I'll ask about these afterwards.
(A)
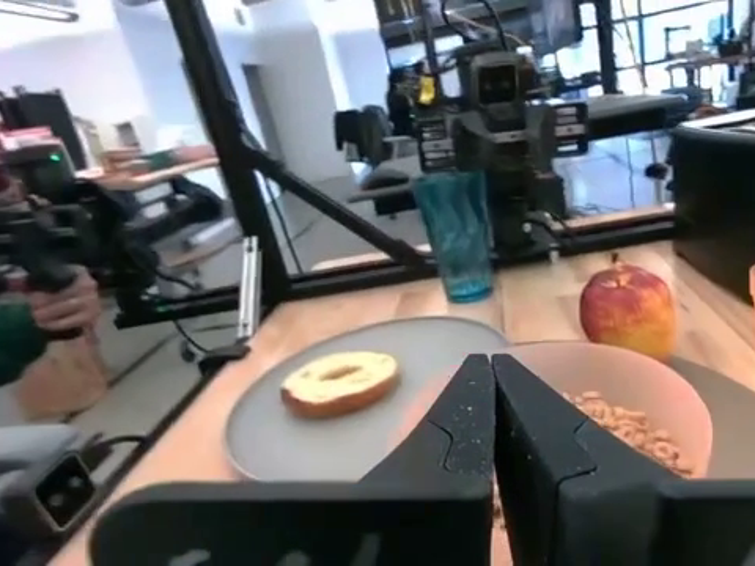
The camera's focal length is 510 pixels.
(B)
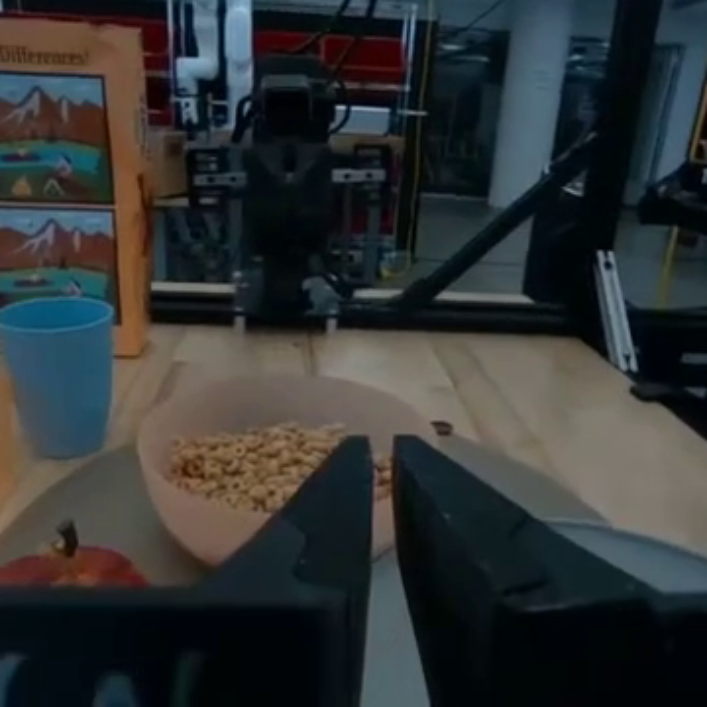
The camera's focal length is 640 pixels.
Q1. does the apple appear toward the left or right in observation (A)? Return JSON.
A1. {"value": "right"}

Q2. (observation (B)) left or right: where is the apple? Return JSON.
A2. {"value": "left"}

